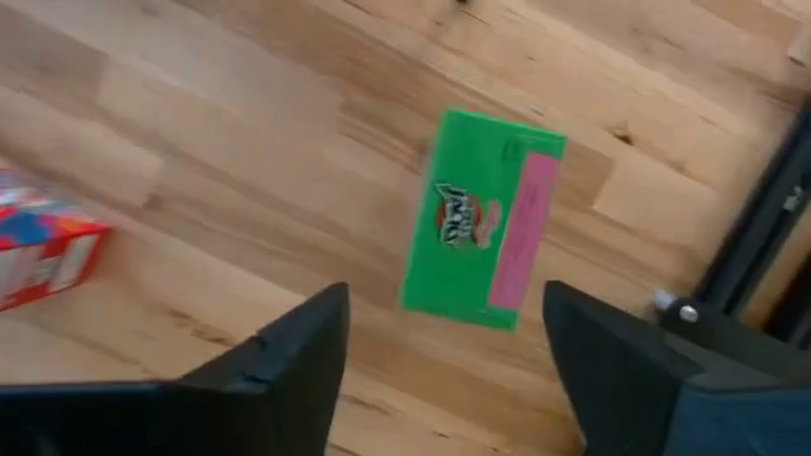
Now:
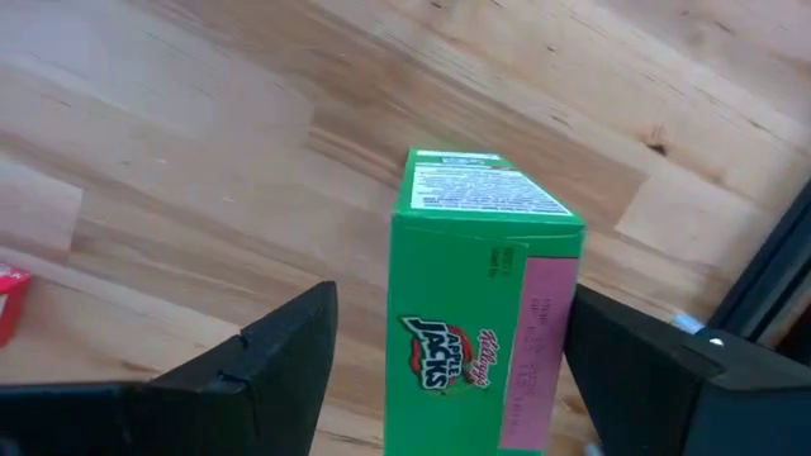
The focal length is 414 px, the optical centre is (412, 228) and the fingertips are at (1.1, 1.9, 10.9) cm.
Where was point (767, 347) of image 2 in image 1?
[742, 324]
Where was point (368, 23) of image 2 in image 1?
[385, 36]
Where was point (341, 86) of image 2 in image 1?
[365, 83]
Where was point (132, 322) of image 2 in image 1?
[186, 274]
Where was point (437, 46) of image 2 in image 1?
[440, 54]
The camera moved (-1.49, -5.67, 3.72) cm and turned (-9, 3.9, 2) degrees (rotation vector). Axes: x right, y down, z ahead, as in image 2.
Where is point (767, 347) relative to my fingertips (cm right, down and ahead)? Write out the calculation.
Match in image 1: (742, 324)
Lens distortion: small
Corrected for the turn = (742, 324) rotated by (9, -3.9, -2) degrees = (694, 244)
Shift in y = 244 - 347 = -103 px
Pixels from centre = 244 - 228 = 16 px
Depth = (focal length * move down - pixels from centre * move ahead) / shift = (414 * (-5.67) - 16 * 3.72) / (-103) = (-2347.38 - 59.52) / (-103) = -2406.9 / (-103) = 23.4 cm
Right of the camera ~ 20.3 cm
Down from the camera ~ 6.8 cm
Offset = (right, down, depth) - fingertips = (20.3, 6.8, 23.4) - (1.1, 1.9, 10.9) = (19.2, 4.9, 12.5) cm
Is that point where the fingertips would close? no
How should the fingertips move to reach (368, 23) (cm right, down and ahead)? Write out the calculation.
Match in image 1: (385, 36)
Lens distortion: small
Corrected for the turn = (385, 36) rotated by (9, -3.9, -2) degrees = (344, -50)
Shift in y = -50 - 23 = -73 px
Pixels from centre = -50 - 228 = -278 px
Depth = (focal length * move down - pixels from centre * move ahead) / shift = (414 * (-5.67) - (-278) * 3.72) / (-73) = (-2347.38 - (-1034.16)) / (-73) = -1313.22 / (-73) = 18.0 cm
Right of the camera ~ -2.0 cm
Down from the camera ~ -9.0 cm
Offset = (right, down, depth) - fingertips = (-2.0, -9.0, 18.0) - (1.1, 1.9, 10.9) = (-3.1, -10.9, 7.1) cm
Is that point where the fingertips would close? no
